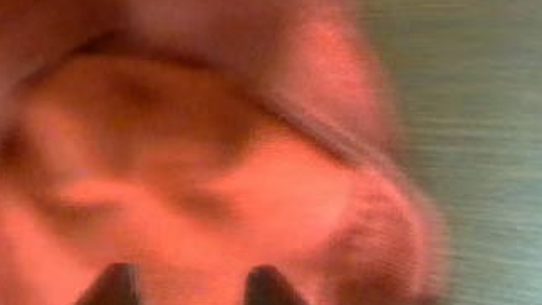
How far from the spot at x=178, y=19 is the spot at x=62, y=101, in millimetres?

Around 33 mm, point to point.

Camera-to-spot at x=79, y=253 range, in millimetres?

Looks like 127 mm.

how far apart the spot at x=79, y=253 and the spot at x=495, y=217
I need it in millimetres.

About 106 mm apart.

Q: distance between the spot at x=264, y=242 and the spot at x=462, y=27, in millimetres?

That's roughly 70 mm.

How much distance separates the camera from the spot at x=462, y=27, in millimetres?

About 135 mm from the camera.

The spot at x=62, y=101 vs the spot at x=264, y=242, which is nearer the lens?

Looks like the spot at x=62, y=101.

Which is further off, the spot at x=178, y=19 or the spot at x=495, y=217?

The spot at x=495, y=217 is deeper.

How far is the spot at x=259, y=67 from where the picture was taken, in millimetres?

Somewhere near 130 mm.

